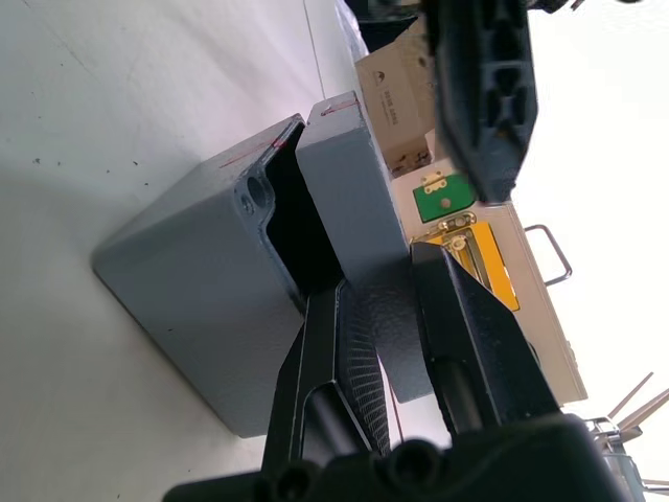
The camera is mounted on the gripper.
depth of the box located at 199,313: 9 cm
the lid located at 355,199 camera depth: 8 cm
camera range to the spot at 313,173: 8 cm
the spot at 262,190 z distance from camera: 9 cm
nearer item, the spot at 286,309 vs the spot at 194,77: the spot at 286,309
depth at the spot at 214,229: 9 cm
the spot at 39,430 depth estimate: 8 cm
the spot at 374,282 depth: 9 cm
